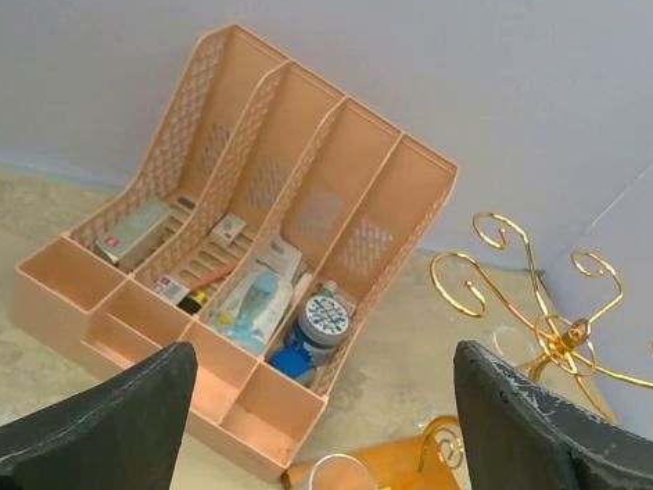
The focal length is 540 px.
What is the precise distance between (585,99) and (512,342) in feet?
1.36

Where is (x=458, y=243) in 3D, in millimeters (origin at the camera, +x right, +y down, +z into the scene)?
(256, -2, 1035)

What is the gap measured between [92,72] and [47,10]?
0.265ft

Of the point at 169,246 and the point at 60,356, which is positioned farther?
the point at 169,246

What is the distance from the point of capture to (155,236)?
2.262 feet

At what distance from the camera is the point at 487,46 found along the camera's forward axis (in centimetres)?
74.1

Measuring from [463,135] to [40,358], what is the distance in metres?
0.65

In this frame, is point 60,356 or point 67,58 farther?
point 67,58

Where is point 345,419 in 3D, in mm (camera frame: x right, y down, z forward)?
(25, 217, 662)

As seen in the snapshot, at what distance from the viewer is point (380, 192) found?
2.285 feet

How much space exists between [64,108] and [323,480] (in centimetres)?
57.0

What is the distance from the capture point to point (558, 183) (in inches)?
37.99

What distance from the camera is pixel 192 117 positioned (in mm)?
702

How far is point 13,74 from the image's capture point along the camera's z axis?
662mm

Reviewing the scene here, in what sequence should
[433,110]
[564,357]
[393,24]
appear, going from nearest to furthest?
[564,357], [393,24], [433,110]

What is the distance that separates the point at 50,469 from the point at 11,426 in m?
0.02

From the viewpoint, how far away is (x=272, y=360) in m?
0.66

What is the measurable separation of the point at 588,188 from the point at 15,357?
0.94 meters

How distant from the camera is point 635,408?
2.990 feet

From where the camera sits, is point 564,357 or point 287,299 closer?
point 564,357

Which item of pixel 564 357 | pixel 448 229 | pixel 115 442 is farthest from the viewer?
pixel 448 229

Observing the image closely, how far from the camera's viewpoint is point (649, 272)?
93.3 centimetres

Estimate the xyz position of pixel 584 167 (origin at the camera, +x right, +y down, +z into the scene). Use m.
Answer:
(0.462, -0.139, 0.943)
